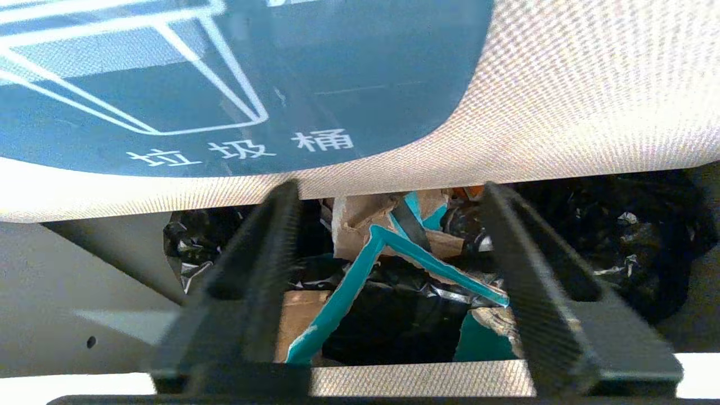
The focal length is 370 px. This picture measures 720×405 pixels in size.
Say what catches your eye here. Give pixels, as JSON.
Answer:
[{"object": "blue sticker", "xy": [225, 84]}]

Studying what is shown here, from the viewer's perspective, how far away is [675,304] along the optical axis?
237 mm

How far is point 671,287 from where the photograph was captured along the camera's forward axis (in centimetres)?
22.9

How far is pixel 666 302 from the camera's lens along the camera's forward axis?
235mm
